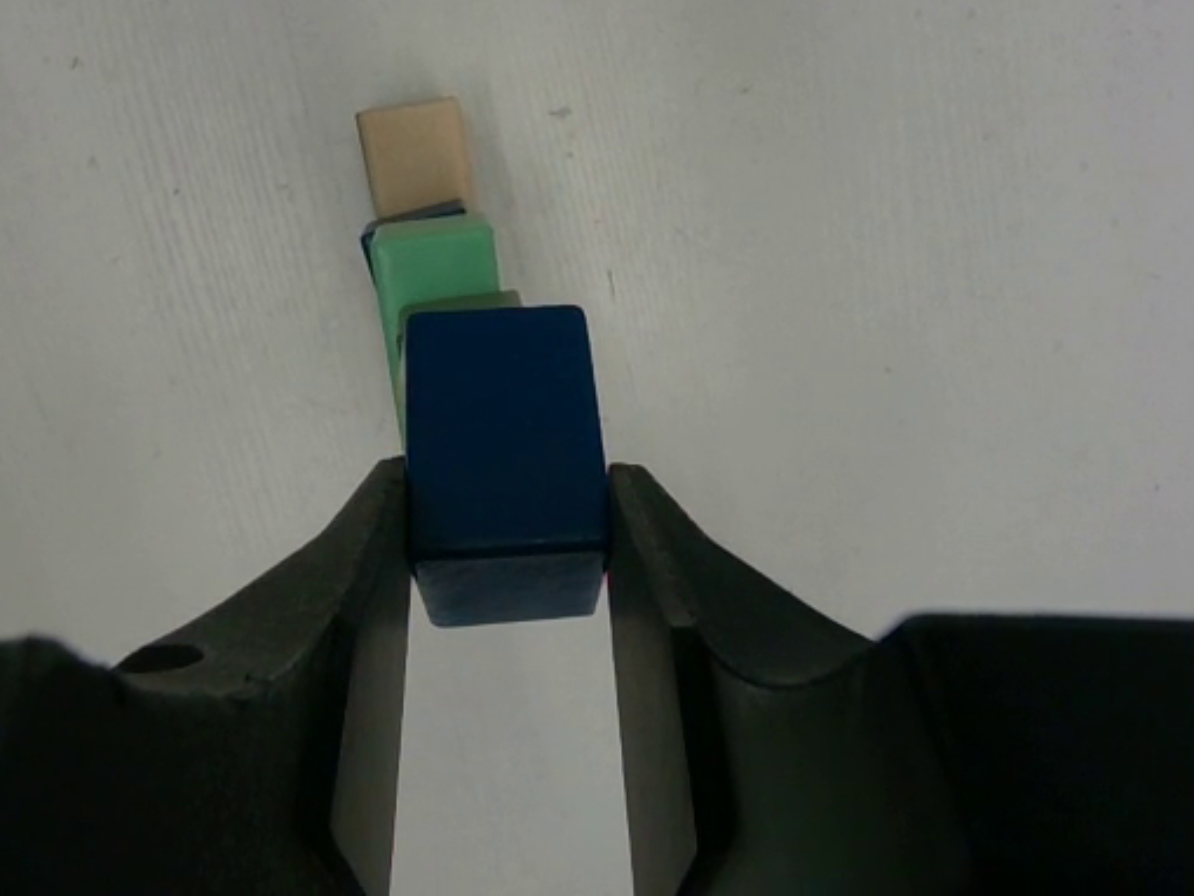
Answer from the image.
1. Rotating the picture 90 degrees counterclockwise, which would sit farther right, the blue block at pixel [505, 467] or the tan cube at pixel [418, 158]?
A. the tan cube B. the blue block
B. the blue block
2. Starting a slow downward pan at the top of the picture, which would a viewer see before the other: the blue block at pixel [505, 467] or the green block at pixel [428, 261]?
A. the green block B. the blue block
A. the green block
